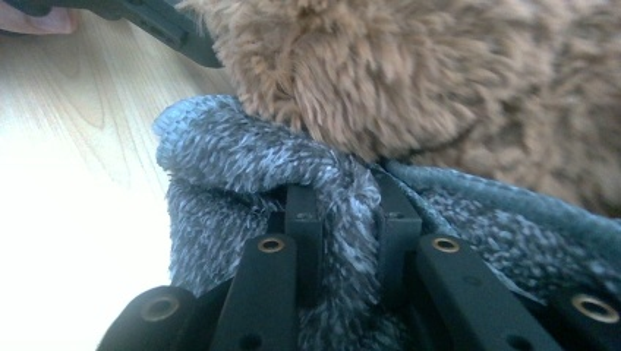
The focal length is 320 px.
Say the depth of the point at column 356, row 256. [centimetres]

7.9

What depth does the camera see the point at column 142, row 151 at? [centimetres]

16.5

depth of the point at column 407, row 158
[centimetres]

10.2

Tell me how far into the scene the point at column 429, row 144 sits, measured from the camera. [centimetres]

9.5

